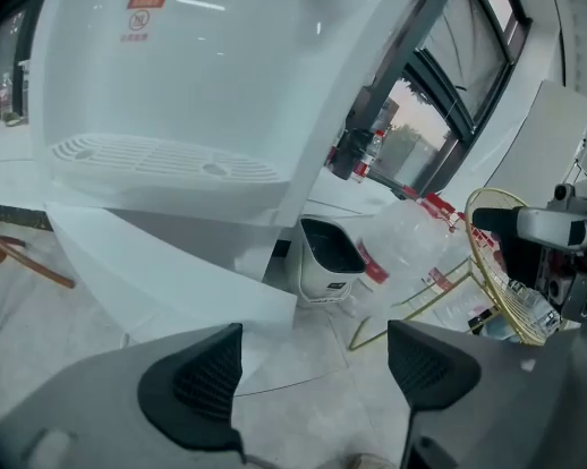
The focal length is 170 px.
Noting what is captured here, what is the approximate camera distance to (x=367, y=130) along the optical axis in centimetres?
51.4

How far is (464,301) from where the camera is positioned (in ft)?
2.105

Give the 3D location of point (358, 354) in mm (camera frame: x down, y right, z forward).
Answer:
(420, 221, 491)

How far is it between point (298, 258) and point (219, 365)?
474 millimetres

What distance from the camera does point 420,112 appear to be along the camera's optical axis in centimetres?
75.3

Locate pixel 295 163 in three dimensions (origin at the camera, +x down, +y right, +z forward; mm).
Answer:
(-66, 1, 155)

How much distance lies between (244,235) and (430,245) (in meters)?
0.480

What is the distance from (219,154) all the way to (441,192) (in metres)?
1.565

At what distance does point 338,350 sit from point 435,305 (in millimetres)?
767

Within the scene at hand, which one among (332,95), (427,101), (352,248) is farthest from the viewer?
(427,101)

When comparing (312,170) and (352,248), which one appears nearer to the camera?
(312,170)

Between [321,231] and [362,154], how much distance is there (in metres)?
0.329

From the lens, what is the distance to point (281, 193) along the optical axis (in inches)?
6.47

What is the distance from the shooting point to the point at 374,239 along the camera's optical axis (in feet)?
1.717

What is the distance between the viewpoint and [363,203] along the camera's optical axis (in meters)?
0.654

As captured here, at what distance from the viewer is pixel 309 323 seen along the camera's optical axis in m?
0.539

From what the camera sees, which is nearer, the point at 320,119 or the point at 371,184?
the point at 320,119

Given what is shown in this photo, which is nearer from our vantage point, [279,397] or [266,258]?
[266,258]

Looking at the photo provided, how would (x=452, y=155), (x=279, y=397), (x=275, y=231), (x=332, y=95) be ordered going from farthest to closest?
(x=452, y=155), (x=279, y=397), (x=275, y=231), (x=332, y=95)

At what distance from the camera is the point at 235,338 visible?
0.252ft

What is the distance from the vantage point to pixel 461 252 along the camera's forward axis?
0.563m

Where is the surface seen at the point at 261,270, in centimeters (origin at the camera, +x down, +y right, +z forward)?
(6.5, -6.0, 30.9)

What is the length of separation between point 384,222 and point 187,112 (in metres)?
0.549
